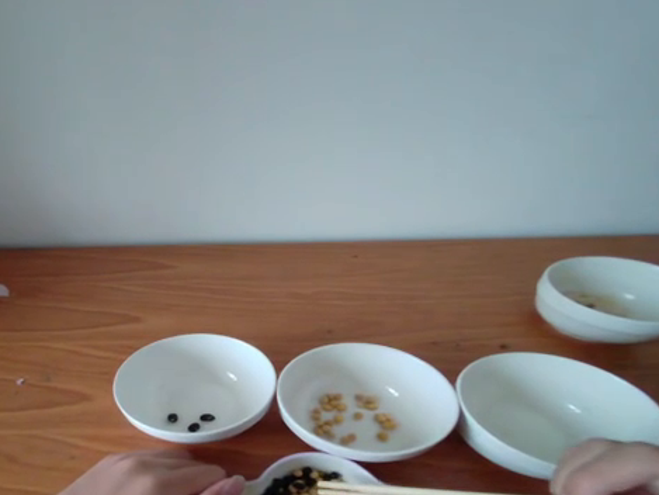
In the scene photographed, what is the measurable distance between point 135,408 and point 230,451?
8.4 cm

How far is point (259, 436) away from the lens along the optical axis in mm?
299

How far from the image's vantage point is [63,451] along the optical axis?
25.0 cm

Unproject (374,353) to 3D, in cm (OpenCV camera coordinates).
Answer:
(3.3, 10.1, 32.5)

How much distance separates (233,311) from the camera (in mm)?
444

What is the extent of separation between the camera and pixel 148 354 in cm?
29.4

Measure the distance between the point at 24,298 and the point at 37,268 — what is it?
3.10 inches

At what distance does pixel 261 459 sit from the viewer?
0.899 feet

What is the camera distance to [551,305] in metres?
0.444

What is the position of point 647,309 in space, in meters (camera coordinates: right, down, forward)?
(0.276, 0.082, 0.475)

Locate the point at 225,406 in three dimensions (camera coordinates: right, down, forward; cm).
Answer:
(-7.5, 15.7, 30.4)

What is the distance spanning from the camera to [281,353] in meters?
0.392

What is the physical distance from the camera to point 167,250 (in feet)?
1.878

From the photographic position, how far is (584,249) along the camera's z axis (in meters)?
0.612
